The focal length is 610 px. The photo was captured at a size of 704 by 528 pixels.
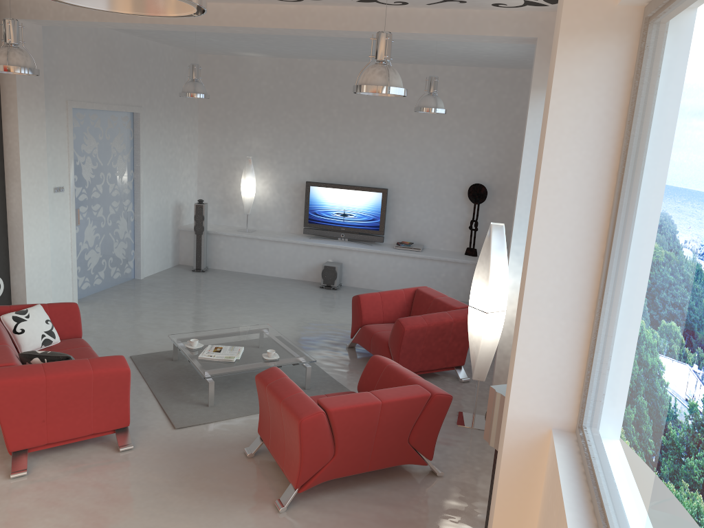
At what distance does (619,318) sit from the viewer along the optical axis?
225 cm

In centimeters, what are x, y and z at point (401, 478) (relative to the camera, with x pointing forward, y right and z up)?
(445, 36, -157)

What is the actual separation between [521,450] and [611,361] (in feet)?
2.43

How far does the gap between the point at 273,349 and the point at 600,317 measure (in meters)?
3.94

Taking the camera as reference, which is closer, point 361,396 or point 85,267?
point 361,396

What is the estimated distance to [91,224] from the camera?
8.15 metres

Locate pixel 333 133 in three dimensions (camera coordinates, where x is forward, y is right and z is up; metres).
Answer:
(9.95, -0.31, 2.13)

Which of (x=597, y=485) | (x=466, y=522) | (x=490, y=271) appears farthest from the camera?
(x=490, y=271)

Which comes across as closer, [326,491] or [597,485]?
[597,485]

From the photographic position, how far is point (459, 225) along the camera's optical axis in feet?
32.0

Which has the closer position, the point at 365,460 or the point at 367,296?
the point at 365,460

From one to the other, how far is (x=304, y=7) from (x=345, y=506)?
13.6 ft

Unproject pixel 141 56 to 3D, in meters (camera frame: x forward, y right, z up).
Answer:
(8.65, -2.99, 2.95)

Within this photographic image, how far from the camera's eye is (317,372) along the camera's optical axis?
624 centimetres

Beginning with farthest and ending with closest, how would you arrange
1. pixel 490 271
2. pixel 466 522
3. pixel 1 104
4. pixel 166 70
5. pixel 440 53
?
pixel 166 70
pixel 440 53
pixel 1 104
pixel 490 271
pixel 466 522

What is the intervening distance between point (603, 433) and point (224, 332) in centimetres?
468

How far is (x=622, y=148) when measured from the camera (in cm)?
245

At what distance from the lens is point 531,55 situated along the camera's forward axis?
7.54 meters

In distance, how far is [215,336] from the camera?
20.5 ft

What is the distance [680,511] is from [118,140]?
8.49 meters

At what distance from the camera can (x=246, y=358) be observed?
5.72 m

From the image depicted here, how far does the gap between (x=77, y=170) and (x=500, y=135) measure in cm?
604

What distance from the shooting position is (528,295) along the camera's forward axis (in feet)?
8.77
